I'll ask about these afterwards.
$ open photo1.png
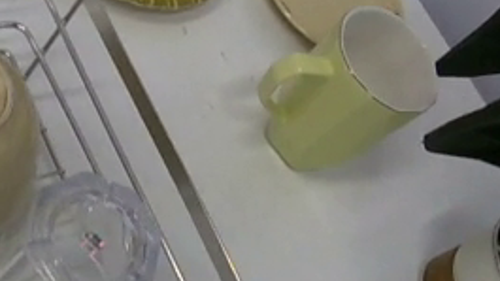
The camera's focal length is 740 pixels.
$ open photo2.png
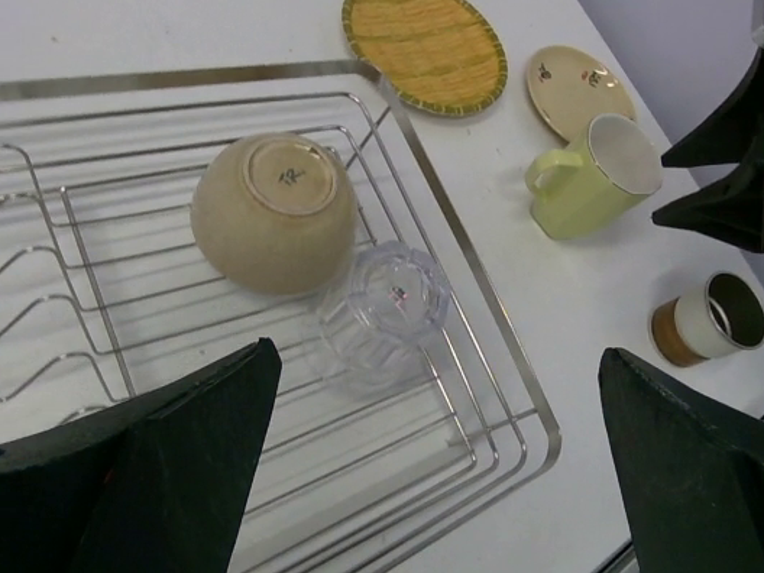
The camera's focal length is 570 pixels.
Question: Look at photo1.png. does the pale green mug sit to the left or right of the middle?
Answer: right

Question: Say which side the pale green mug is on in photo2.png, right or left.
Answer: right

